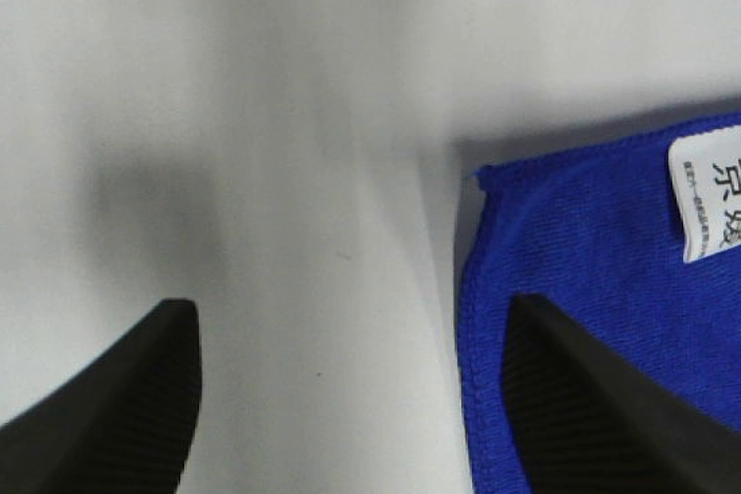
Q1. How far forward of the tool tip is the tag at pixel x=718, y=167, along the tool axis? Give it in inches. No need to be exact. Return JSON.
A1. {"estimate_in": 2}

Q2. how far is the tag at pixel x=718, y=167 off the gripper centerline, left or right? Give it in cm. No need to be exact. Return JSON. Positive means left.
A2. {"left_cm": -9}

